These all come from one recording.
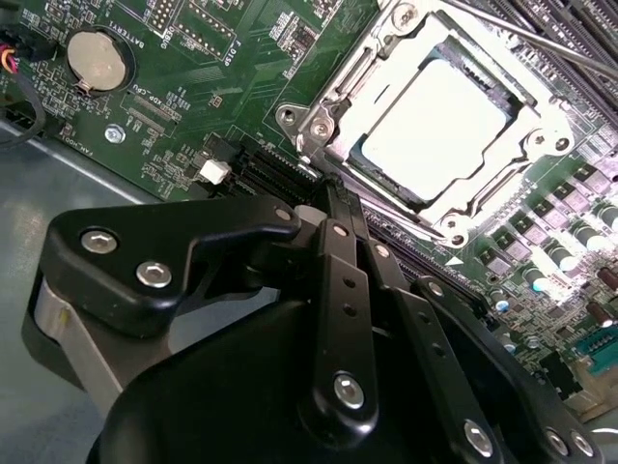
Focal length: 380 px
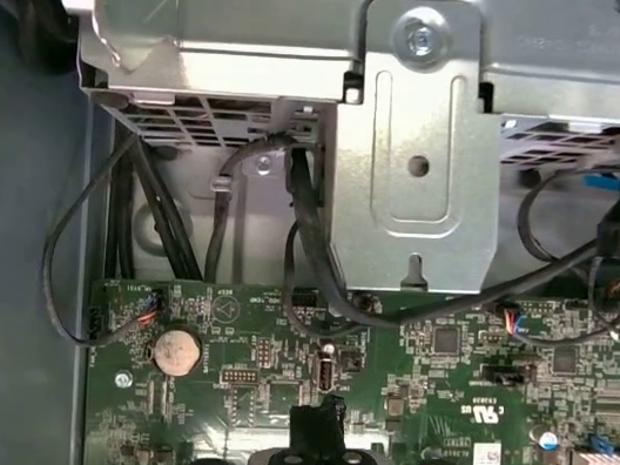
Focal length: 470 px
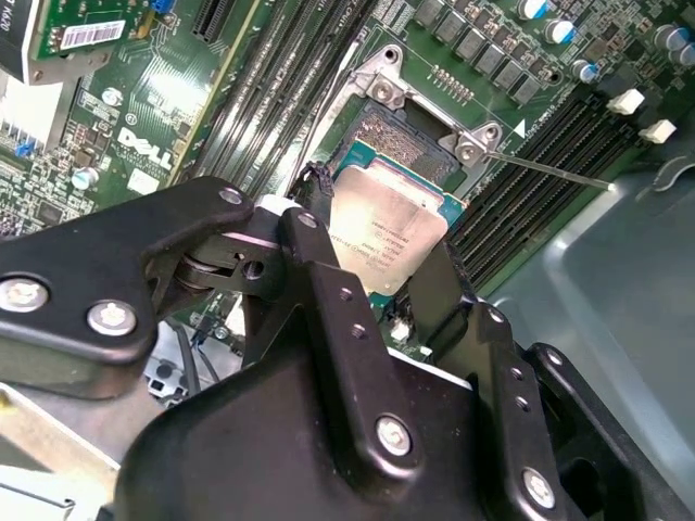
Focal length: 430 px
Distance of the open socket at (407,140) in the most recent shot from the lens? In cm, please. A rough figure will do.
19 centimetres.
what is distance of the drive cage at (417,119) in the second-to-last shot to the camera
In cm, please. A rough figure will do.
13 centimetres.
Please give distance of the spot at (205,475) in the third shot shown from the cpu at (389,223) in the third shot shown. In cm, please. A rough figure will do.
11 centimetres.
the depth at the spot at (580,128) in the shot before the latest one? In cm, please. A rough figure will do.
15 centimetres.
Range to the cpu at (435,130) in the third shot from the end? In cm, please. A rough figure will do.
14 centimetres.
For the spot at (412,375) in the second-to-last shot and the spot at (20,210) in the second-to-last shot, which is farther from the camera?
The spot at (412,375) in the second-to-last shot.
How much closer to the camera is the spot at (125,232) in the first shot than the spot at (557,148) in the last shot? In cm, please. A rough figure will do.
11 centimetres.
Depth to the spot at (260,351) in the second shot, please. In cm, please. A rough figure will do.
21 centimetres.
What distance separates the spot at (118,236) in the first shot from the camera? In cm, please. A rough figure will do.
8 centimetres.
